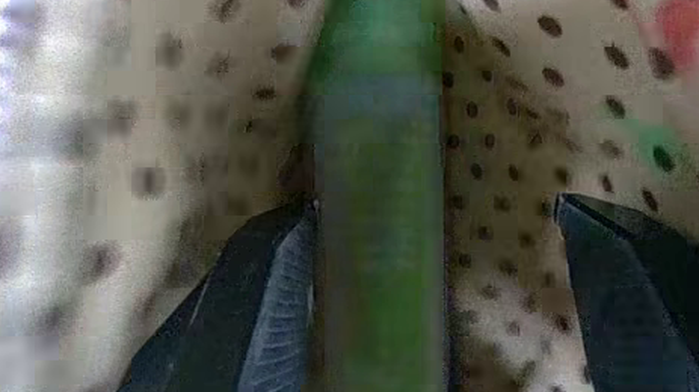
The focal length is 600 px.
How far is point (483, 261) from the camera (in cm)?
13.0
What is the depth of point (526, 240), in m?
0.125
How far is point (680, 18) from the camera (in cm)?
6.3
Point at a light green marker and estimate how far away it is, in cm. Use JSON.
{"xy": [381, 260], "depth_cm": 10.3}
